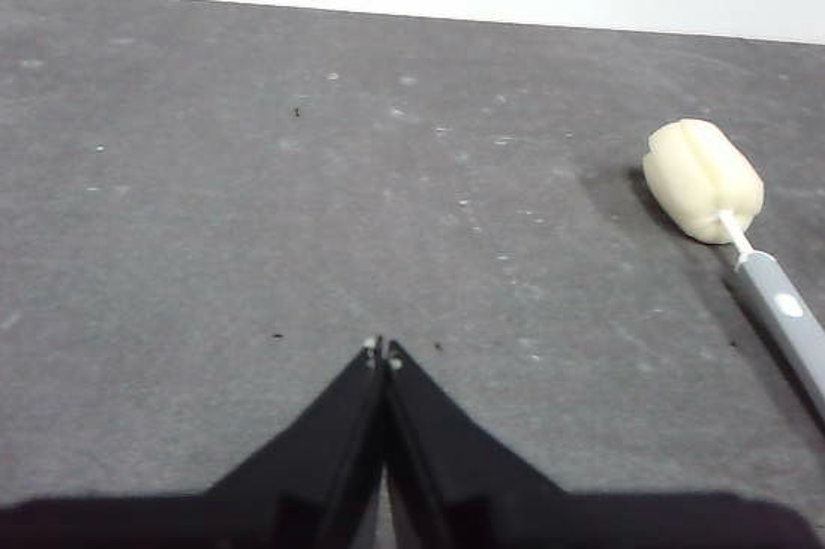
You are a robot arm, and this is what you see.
Starting from the centre of the picture, which direction leads away from the handle located at column 806, row 344, left or right? Left
Which image direction, right or left, takes a centred tool away from the handle located at column 806, row 344? Left
Should a planner that only sees the left half of the picture be able to grasp the sponge located at column 698, row 177? No
